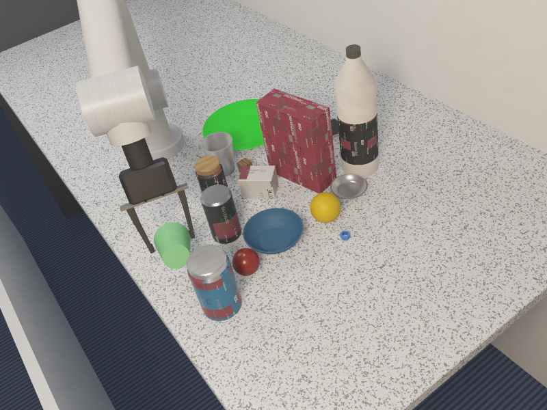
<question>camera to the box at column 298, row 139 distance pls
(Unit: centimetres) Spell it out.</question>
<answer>one hundred twenty-two centimetres</answer>
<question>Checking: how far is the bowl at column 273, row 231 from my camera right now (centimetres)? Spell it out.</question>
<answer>one hundred twenty-three centimetres</answer>
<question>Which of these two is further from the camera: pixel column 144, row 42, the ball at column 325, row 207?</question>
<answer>pixel column 144, row 42</answer>
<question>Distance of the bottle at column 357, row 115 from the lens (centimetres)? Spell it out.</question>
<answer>one hundred nineteen centimetres</answer>
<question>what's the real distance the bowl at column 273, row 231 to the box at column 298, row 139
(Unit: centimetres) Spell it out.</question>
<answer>twenty-one centimetres</answer>
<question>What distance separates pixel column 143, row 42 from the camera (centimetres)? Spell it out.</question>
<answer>two hundred one centimetres</answer>
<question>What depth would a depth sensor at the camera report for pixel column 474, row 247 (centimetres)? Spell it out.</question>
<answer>one hundred twelve centimetres</answer>
